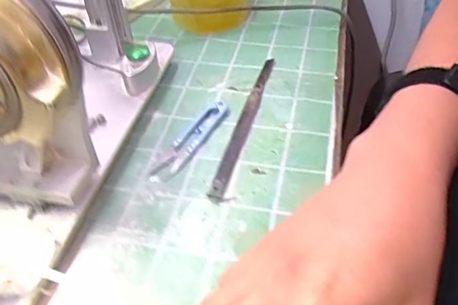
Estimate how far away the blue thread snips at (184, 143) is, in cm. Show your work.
Edges: (215, 102), (154, 176)
Real size across the line of sight ≈ 8.8 cm
Size in pixels = √((215 - 154)² + (176 - 102)²) = 96 px
Focal length ≈ 460 px
Depth = focal length · real size / size in pixels = 460 · 8.8 / 96 = 42.2 cm
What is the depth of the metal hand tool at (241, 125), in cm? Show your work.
Edges: (270, 58), (213, 202)
Real size across the line of sight ≈ 14.7 cm
Size in pixels = √((270 - 213)² + (202 - 58)²) = 155 px
Depth = focal length · real size / size in pixels = 460 · 14.7 / 155 = 43.6 cm
